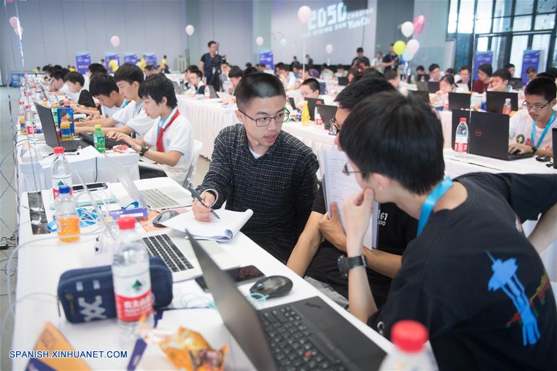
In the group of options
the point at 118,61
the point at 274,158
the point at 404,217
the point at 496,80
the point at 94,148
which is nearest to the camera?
the point at 404,217

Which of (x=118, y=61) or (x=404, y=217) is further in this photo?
(x=118, y=61)

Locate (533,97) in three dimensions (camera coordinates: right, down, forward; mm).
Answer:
(1972, -680, 3250)

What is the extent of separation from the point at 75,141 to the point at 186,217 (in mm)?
2026

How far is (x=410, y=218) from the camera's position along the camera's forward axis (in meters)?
1.48

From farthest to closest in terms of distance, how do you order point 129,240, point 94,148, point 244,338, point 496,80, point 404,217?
point 496,80 > point 94,148 > point 404,217 > point 129,240 > point 244,338

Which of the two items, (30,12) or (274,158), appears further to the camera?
(30,12)

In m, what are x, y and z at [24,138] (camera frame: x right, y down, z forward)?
(-2.07, -0.38, 3.43)

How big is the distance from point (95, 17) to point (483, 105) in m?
14.9

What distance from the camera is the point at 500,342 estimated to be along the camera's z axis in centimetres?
90

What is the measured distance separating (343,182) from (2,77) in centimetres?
211

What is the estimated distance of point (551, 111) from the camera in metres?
3.29

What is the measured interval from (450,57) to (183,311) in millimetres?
13074

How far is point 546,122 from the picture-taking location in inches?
133

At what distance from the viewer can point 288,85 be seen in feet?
31.0

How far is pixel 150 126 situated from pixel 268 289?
2729 millimetres

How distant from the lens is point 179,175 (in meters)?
2.98

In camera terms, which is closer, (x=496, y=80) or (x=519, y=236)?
(x=519, y=236)

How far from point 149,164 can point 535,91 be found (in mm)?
2928

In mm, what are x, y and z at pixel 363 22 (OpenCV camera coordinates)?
(2656, -5098, 13164)

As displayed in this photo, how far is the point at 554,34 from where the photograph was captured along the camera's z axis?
990cm

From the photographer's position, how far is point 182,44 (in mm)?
17297

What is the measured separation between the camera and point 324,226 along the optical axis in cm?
159
